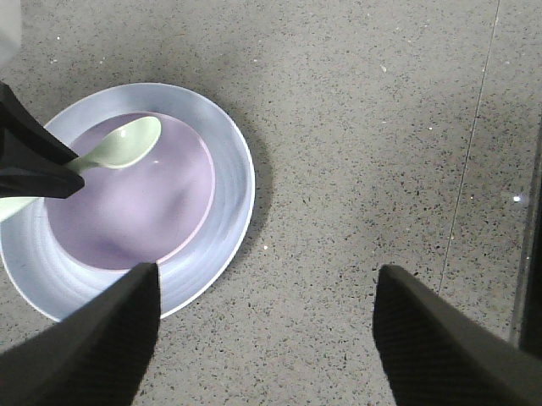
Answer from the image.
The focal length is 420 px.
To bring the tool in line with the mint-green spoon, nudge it left.
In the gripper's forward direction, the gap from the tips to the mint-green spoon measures 185 mm.
